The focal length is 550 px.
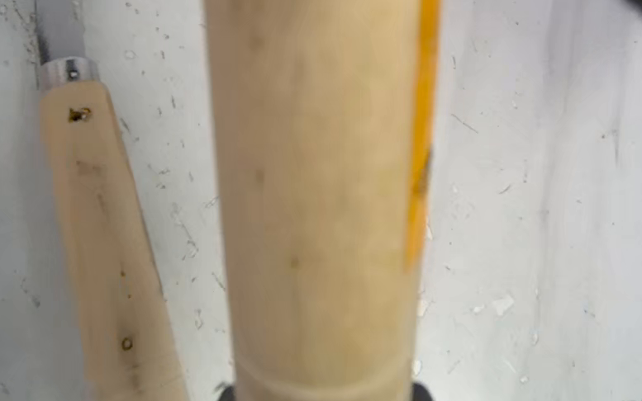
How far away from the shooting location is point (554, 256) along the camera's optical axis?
0.236m

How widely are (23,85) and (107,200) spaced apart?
5.2cm

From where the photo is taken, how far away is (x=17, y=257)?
169 mm

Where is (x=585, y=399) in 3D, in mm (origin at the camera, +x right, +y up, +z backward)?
(102, -70, -228)

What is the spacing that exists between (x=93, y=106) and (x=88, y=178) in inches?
0.82

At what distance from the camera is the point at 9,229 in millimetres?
170

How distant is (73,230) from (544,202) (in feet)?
0.601

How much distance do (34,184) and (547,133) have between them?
8.08 inches

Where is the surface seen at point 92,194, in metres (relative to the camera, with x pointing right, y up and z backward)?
(-0.064, 0.003, -0.159)

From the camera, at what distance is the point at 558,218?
0.241 m

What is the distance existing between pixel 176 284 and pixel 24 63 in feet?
0.272

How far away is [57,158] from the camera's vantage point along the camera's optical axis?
160 mm

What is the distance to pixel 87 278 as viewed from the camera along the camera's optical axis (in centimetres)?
15.6

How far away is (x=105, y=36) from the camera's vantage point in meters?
0.189

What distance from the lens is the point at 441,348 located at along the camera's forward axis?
0.691 feet

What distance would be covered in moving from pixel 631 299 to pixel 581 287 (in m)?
0.027

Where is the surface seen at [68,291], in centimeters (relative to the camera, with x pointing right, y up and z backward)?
(-7.4, -2.4, -17.2)

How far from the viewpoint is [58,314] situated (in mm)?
170
